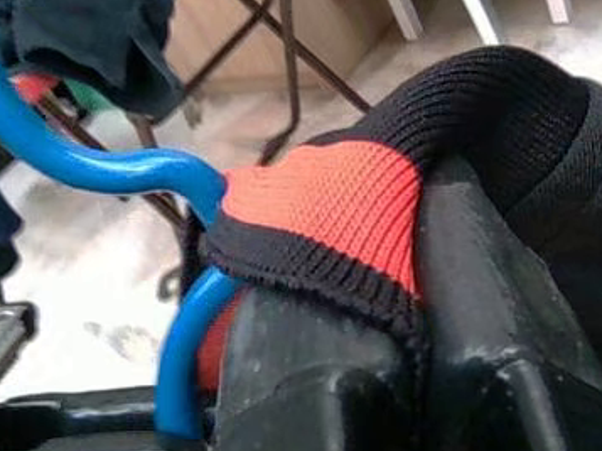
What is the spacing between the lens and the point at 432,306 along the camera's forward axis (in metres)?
0.063

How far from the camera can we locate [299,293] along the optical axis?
0.063 m

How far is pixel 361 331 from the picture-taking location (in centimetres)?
6.2

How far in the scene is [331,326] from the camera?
0.204 ft

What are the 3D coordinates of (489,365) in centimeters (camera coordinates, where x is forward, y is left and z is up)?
(6.0, -1.7, -1.2)

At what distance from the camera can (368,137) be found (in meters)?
0.080

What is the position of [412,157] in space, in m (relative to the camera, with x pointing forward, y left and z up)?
(0.078, -0.013, 0.008)

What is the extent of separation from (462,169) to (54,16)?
47.6 cm

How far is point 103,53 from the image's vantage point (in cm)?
49.9

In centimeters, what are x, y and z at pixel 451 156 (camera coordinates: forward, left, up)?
(8.6, -1.9, 0.9)

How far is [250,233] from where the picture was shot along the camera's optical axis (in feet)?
0.227

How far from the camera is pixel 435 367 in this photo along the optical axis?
6.2 centimetres

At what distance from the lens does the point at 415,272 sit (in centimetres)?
6.7
